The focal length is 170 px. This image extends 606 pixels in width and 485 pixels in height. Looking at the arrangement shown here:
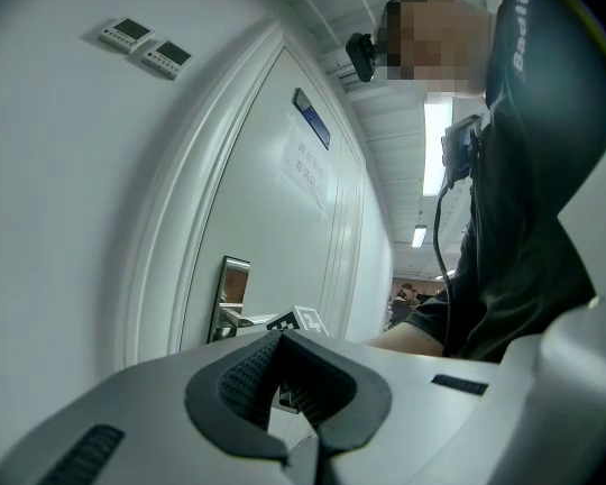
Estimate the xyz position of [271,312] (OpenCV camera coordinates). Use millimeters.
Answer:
(-91, 206, 465)

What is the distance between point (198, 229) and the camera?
10.94 inches

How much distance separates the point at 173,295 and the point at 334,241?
0.720 metres

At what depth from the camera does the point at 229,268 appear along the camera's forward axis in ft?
1.107

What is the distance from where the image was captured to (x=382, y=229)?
89.25 inches

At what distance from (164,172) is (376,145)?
1893 mm

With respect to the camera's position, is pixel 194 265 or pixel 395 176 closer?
pixel 194 265

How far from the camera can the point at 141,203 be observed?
18.8 cm

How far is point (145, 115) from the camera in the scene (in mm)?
172

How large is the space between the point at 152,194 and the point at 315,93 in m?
0.851

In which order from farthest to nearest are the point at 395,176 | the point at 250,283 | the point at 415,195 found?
the point at 415,195
the point at 395,176
the point at 250,283

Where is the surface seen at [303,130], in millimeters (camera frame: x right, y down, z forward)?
(11, -421, 579)

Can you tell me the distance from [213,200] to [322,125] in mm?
661

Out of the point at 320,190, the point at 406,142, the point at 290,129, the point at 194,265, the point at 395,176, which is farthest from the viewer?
the point at 395,176

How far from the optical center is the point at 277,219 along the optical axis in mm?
479

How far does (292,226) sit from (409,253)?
169.98 inches

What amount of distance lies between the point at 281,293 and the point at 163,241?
36.5 cm

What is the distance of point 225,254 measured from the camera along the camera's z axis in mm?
337

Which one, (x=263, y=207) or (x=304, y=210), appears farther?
(x=304, y=210)

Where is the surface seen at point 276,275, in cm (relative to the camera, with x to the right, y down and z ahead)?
(-7.6, 9.7, 48.3)

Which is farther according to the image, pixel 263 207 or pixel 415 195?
pixel 415 195

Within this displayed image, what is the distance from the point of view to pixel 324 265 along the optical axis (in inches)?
29.57

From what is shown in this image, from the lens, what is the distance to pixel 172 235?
225 mm
